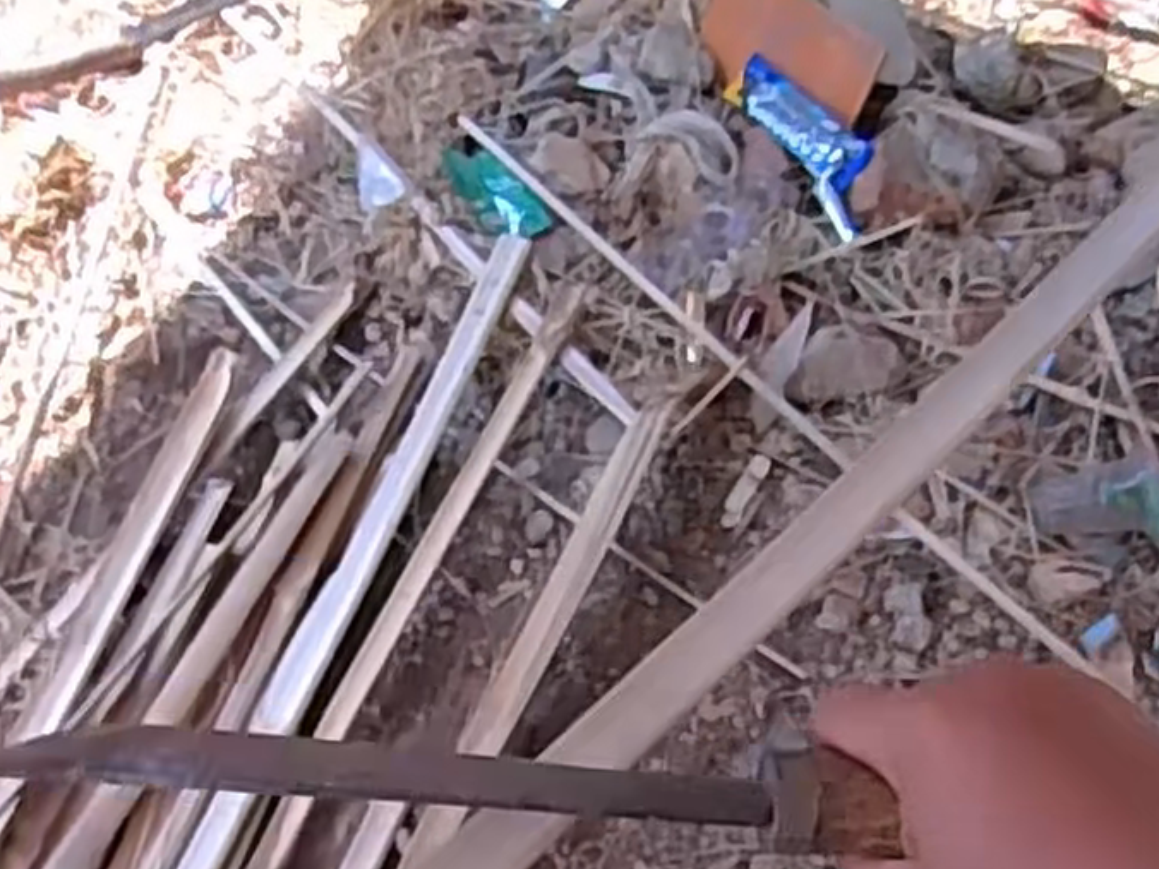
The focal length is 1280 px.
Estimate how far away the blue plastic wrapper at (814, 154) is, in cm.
109.3
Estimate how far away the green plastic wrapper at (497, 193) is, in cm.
109.2
